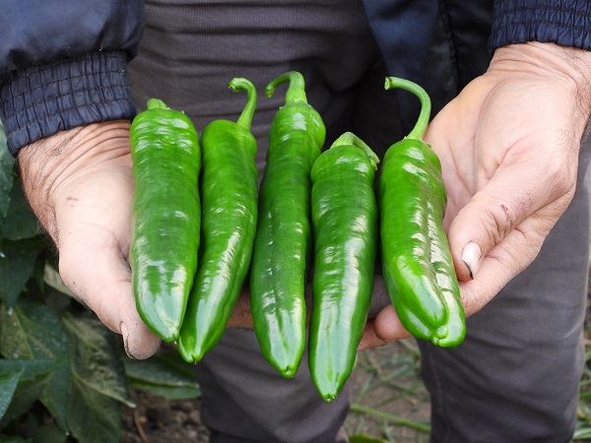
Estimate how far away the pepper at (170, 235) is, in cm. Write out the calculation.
Edge pixels: (163, 102), (163, 341)
Real span ≈ 13.7 cm
Span in pixels = 341 - 102 = 239 px
Focal length ≈ 1360 px
Distance from the camera = focal length * real span / span in pixels = 1360 * 13.7 / 239 = 78.0 cm
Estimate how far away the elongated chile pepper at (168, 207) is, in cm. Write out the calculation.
Edge pixels: (165, 105), (164, 341)
Real span ≈ 13.6 cm
Span in pixels = sqrt((165 - 164)^2 + (341 - 105)^2) = 236 px
Distance from the camera = focal length * real span / span in pixels = 1360 * 13.6 / 236 = 78.4 cm
